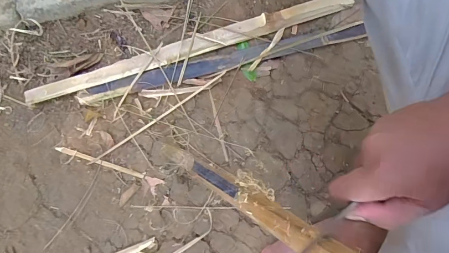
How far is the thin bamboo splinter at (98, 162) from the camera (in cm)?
68.5
